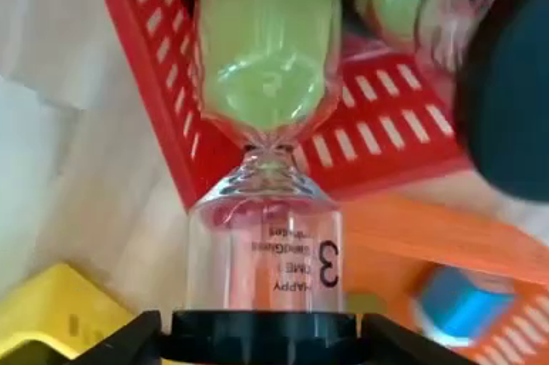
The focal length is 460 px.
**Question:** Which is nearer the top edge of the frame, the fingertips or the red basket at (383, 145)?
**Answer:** the red basket at (383, 145)

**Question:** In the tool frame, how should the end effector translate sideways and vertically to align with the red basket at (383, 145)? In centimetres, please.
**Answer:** right 3.7 cm; up 3.8 cm

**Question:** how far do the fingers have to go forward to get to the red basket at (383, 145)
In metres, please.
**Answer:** 0.040 m

